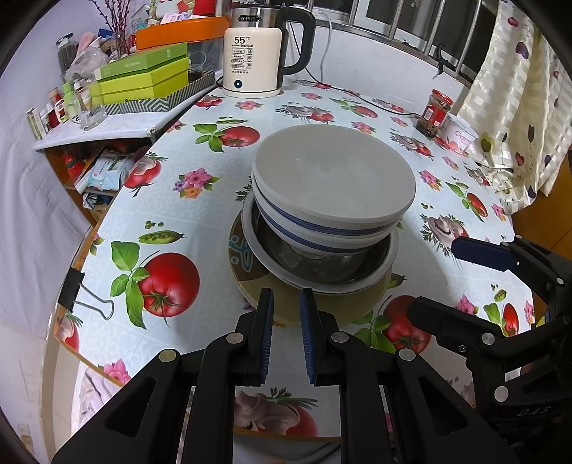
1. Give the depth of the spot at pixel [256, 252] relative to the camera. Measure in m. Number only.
0.144
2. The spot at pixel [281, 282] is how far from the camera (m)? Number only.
0.173
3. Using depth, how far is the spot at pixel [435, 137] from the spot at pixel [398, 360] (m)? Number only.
0.671
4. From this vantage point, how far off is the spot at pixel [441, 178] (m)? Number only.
0.344
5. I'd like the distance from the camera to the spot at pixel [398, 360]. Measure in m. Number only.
0.061
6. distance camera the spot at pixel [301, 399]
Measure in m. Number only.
0.146
